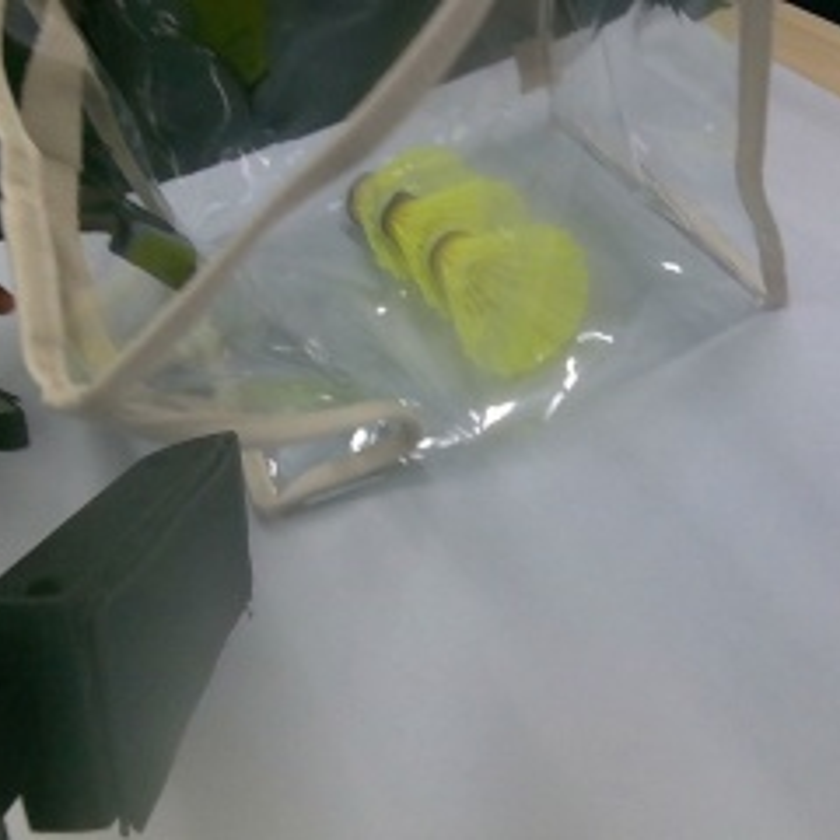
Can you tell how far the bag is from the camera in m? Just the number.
0.398
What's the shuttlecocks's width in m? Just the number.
0.062
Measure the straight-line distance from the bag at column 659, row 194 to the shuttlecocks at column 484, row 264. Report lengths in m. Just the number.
0.138
